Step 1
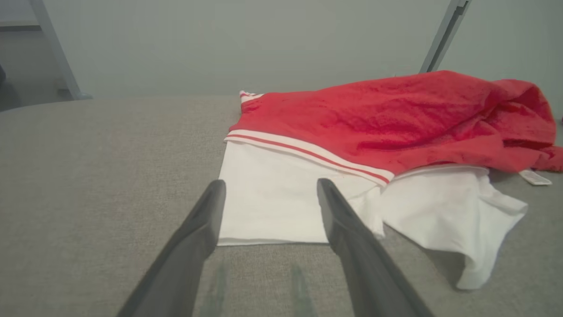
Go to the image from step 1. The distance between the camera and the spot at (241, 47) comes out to 0.59 m.
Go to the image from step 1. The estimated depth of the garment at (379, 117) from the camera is 0.23 m.
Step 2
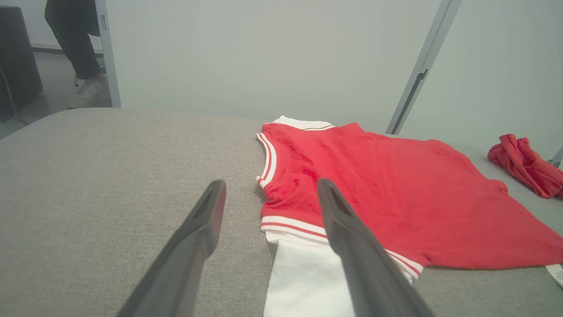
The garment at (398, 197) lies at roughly 0.31 m from the camera.
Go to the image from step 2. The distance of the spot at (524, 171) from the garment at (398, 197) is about 0.35 m.
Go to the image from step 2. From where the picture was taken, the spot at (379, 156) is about 0.40 m away.
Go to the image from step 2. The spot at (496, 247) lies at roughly 0.27 m from the camera.
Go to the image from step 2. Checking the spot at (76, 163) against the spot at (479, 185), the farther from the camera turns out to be the spot at (479, 185).
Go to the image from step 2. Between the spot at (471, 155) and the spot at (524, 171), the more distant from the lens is the spot at (471, 155).
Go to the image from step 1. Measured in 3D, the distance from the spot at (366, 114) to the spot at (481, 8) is 0.71 m.
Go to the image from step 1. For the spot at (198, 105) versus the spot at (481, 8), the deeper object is the spot at (481, 8).
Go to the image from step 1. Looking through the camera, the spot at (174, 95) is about 0.63 m away.
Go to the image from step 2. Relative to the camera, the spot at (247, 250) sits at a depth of 0.21 m.
